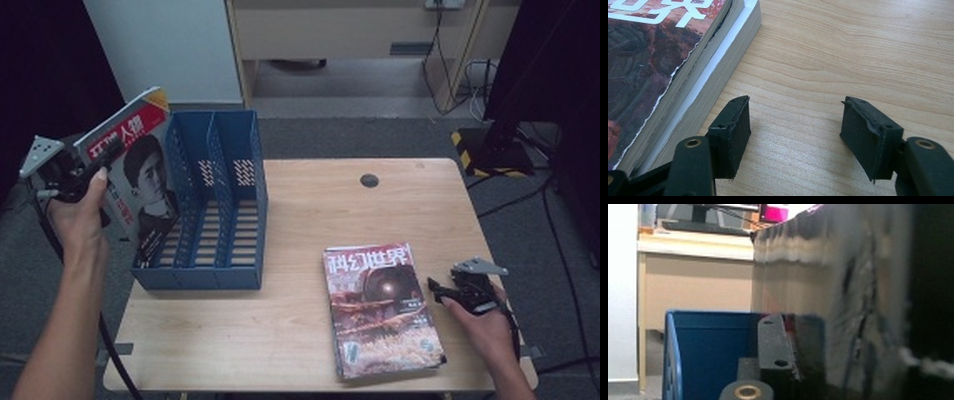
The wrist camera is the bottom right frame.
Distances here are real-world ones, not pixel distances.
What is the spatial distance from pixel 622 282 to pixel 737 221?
834 millimetres

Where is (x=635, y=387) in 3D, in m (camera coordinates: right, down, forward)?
(-0.683, 0.401, 1.460)

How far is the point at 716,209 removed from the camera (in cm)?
176.1

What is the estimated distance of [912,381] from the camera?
0.153 feet

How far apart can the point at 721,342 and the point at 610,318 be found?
1282 millimetres

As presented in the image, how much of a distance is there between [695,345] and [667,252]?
3.882ft

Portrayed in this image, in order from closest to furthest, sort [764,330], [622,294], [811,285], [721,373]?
[811,285] < [764,330] < [721,373] < [622,294]

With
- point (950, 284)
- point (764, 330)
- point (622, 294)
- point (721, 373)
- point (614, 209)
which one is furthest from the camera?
point (622, 294)

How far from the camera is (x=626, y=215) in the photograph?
1224 millimetres

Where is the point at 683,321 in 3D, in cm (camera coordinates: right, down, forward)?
(-6.8, 1.4, 22.1)

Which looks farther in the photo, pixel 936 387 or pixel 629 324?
pixel 629 324

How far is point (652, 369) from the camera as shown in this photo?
1.68 meters

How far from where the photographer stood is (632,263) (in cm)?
128.5

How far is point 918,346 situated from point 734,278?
145.6 cm

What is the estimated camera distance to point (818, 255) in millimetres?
84

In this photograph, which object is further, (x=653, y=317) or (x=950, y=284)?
(x=653, y=317)

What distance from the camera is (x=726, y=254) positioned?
1.41m

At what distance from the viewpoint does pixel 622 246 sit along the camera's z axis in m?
1.25

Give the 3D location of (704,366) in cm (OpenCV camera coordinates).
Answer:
(-5.7, 4.8, 23.7)

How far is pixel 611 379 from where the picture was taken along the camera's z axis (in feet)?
4.64

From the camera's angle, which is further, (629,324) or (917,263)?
(629,324)

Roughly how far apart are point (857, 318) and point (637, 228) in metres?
1.36
